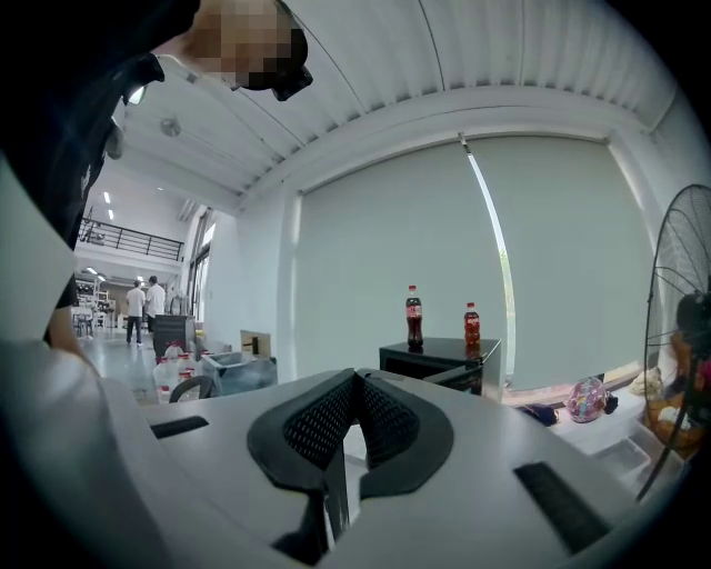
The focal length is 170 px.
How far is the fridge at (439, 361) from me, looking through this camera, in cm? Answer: Roughly 43.0 centimeters.
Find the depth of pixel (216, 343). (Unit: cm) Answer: Roughly 197.7 centimeters.
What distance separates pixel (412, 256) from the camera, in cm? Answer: Roughly 110.2 centimeters.
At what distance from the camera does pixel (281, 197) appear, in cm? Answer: Roughly 155.9 centimeters.
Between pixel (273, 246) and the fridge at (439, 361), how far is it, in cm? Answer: Roughly 160.6 centimeters.
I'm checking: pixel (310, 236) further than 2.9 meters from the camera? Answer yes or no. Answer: No.
